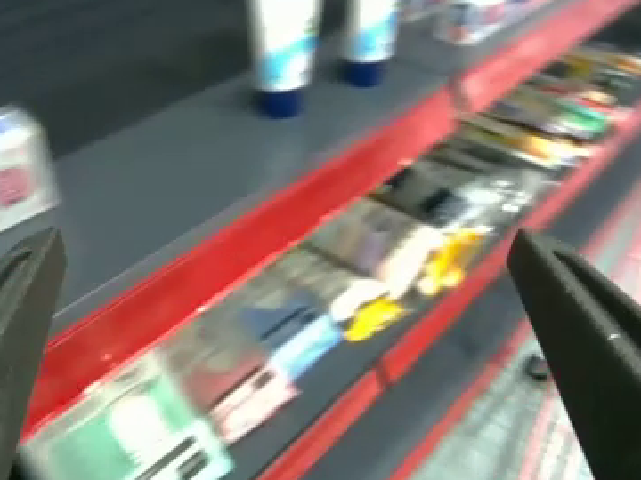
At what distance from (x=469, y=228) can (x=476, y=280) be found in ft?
0.297

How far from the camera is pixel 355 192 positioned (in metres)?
0.457

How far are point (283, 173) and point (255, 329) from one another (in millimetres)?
420

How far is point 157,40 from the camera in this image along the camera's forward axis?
596mm

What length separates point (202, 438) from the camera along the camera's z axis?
25.56 inches

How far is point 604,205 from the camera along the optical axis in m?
1.730

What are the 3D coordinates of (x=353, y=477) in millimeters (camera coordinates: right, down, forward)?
(59, 447, 1096)

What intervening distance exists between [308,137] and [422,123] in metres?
0.115

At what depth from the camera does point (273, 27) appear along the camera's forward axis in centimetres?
42.3

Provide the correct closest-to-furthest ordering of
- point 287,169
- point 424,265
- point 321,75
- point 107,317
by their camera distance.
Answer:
point 107,317, point 287,169, point 321,75, point 424,265

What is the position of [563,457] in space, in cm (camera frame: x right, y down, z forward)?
(51.0, 46.5, 129.7)

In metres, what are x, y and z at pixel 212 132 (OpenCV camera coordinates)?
(-0.084, -0.083, 0.450)

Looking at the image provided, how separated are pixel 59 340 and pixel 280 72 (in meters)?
0.256

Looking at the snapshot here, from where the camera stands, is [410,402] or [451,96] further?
[410,402]

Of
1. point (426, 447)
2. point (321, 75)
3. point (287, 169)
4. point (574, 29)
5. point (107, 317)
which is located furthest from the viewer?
point (426, 447)

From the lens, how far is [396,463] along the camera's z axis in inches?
44.48

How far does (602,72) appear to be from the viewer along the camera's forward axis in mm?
1524

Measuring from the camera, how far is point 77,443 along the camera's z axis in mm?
580

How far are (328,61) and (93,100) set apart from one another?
218mm

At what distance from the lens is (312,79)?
529mm

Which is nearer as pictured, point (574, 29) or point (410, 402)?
point (574, 29)

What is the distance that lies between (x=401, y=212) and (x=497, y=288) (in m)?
0.655

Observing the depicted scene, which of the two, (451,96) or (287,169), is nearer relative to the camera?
(287,169)
